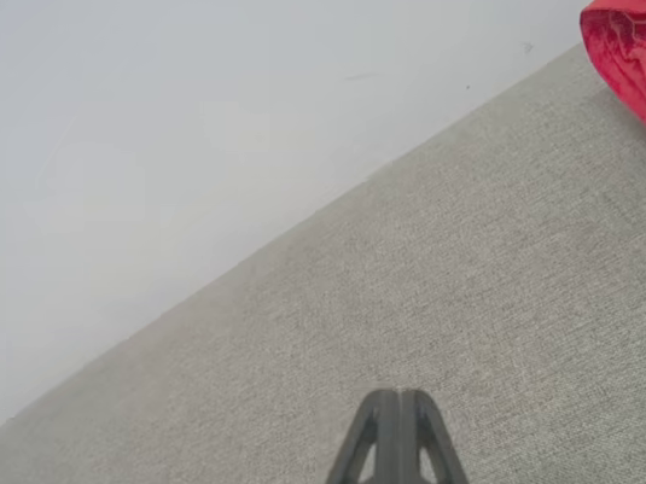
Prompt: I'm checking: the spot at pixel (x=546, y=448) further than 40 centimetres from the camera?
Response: No

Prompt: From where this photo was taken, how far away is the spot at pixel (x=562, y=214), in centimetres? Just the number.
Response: 24.1

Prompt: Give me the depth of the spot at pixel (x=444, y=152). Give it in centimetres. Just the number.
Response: 35.5

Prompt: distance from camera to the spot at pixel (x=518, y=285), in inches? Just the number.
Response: 8.9

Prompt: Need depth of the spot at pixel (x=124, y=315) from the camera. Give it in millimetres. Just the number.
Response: 694

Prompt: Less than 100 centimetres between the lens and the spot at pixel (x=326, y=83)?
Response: Yes

